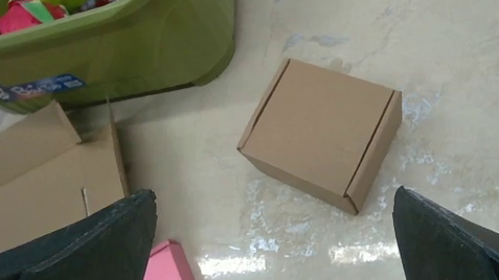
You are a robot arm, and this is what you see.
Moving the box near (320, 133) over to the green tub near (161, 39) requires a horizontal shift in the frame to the left.
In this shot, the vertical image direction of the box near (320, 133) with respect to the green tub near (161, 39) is down.
